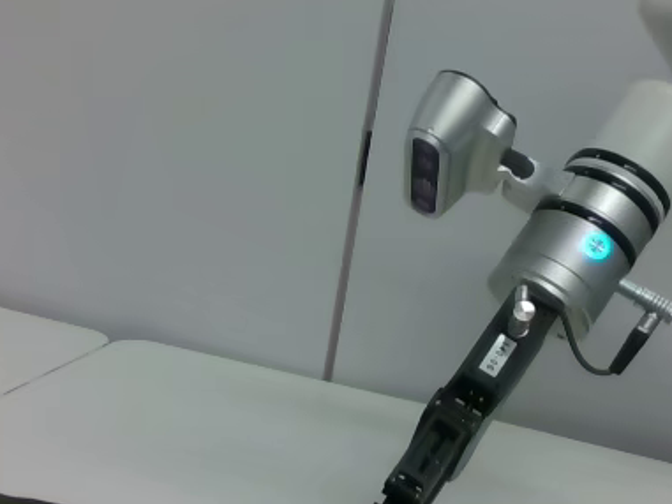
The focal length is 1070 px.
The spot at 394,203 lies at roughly 81 centimeters from the camera.
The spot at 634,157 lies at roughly 55 centimeters from the camera.
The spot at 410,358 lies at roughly 83 centimeters from the camera.
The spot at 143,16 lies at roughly 84 centimeters from the camera.
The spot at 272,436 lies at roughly 71 centimeters from the camera.
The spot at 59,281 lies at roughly 90 centimeters from the camera.
